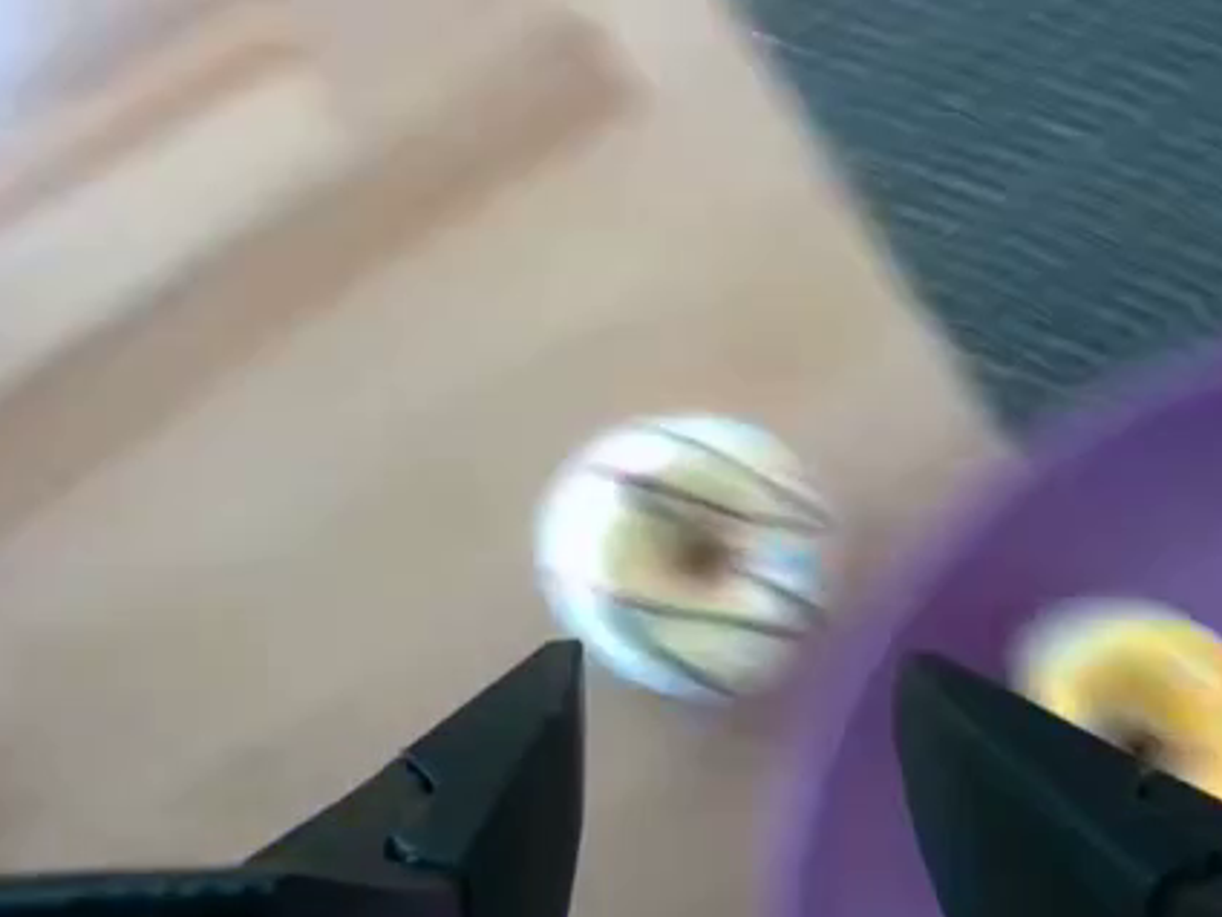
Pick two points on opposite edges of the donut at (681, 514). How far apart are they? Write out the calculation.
True size: about 5.3 cm
Edge pixels: (684, 416), (684, 696)
Size in the image = 696 - 416 = 280 px
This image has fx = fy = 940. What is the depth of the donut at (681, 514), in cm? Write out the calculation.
Distance = focal length * true size / size in the image = 940 * 5.3 / 280 = 17.8 cm
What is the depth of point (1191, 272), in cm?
18.3
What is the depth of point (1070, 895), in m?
0.071
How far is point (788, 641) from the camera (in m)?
0.178
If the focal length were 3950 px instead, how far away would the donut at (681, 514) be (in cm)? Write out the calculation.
Distance = focal length * true size / size in the image = 3950 * 5.3 / 280 = 74.8 cm
